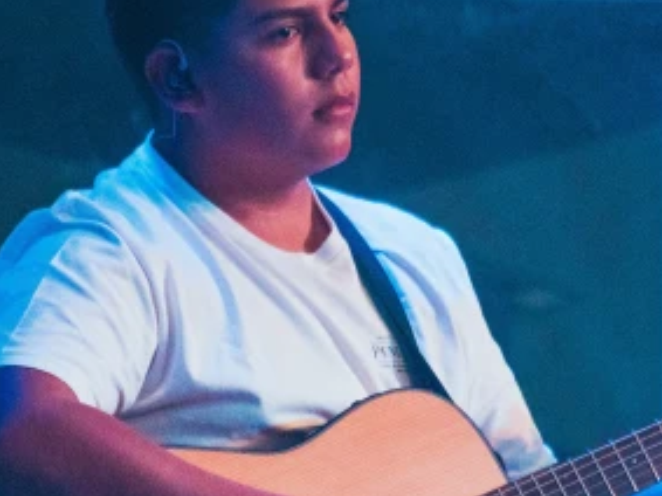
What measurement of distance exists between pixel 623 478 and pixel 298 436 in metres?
0.51

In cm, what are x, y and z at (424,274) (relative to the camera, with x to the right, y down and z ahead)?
(12, 3, 520)

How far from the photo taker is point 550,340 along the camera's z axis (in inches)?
328

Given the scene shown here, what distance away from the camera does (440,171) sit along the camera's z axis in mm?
8268

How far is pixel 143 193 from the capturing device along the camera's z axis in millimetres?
4987

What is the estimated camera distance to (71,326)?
15.1ft

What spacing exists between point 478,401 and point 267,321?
1.86ft

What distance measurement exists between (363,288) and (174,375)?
0.39 meters

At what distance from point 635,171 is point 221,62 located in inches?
128

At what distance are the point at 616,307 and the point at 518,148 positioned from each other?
38 centimetres

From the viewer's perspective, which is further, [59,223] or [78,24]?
[78,24]

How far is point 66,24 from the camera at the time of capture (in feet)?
25.0

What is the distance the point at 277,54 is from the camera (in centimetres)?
508

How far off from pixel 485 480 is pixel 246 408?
1.25 ft

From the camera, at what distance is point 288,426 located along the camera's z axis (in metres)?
4.80

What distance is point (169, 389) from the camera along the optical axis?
474 centimetres

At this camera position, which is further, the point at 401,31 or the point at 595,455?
the point at 401,31

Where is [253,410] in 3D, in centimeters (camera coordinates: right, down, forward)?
(-9, 19, 475)

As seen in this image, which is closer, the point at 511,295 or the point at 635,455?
the point at 635,455

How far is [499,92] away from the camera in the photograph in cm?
817

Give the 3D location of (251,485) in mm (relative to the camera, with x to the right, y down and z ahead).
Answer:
(-91, 271, 4616)
